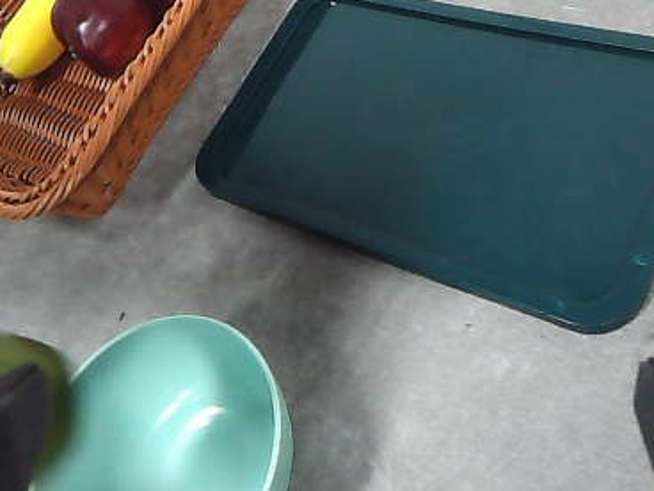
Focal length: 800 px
Estimate how far from the lens the dark green tray located at column 471, row 148 is.
a) 22 centimetres
b) 149 centimetres
c) 79 centimetres
d) 42 centimetres
Answer: d
How far is it from the bowl located at column 162, row 456 over to the dark green tray located at column 471, row 148?
a) 32 centimetres
b) 22 centimetres
c) 47 centimetres
d) 15 centimetres
Answer: b
The bowl located at column 162, row 456 — depth?
a) 110 centimetres
b) 40 centimetres
c) 66 centimetres
Answer: b
From where this photo was taken, how far away is the spot at pixel column 468, row 114?
a) 43 centimetres
b) 26 centimetres
Answer: a
The spot at pixel column 619, row 75 or the spot at pixel column 331, row 50: which one is nearer the camera?
a) the spot at pixel column 619, row 75
b) the spot at pixel column 331, row 50
Answer: a
Distance of the spot at pixel column 583, row 0 from the lens?
a) 21 centimetres
b) 44 centimetres
c) 190 centimetres
d) 92 centimetres
Answer: b
How much distance lies between the spot at pixel column 619, row 75 and the spot at pixel column 159, row 191, point to point?
a) 27 centimetres
b) 76 centimetres
c) 54 centimetres
d) 38 centimetres
Answer: a
If you measured straight from the spot at pixel column 475, row 322 to the spot at pixel column 379, row 141 with a ruler, what would you get?
a) 7 centimetres
b) 12 centimetres
c) 4 centimetres
Answer: b
